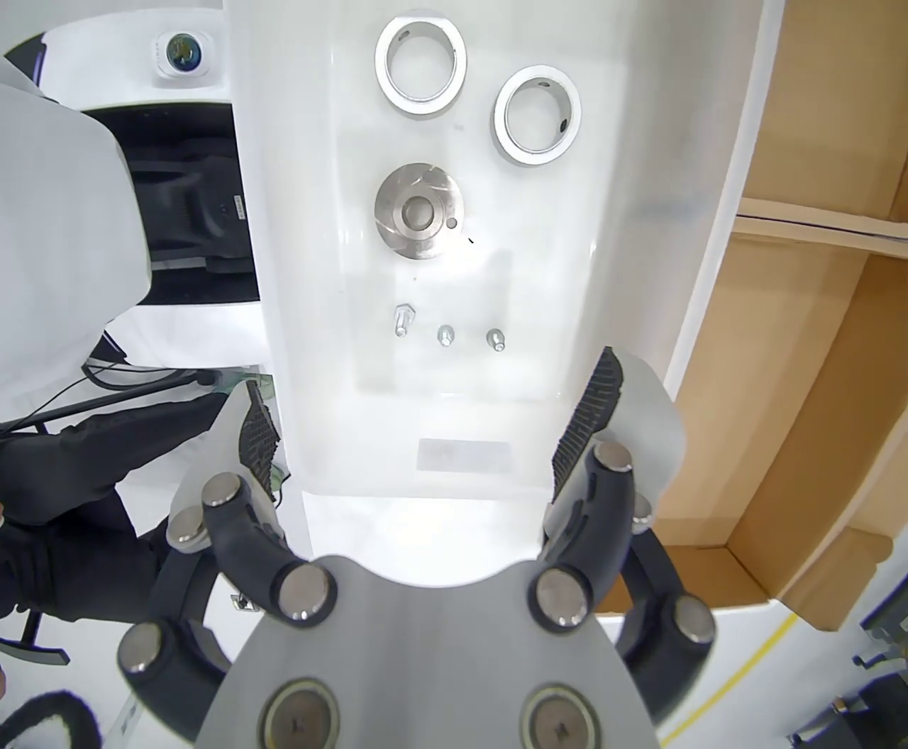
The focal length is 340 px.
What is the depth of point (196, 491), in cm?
8.1
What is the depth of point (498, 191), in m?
0.212
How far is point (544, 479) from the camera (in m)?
0.206
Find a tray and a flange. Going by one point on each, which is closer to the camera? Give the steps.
Tray: at (567, 284), depth ≈ 23.5 cm
Flange: at (418, 211), depth ≈ 20.0 cm
Depths: 20.0 < 23.5
Answer: flange
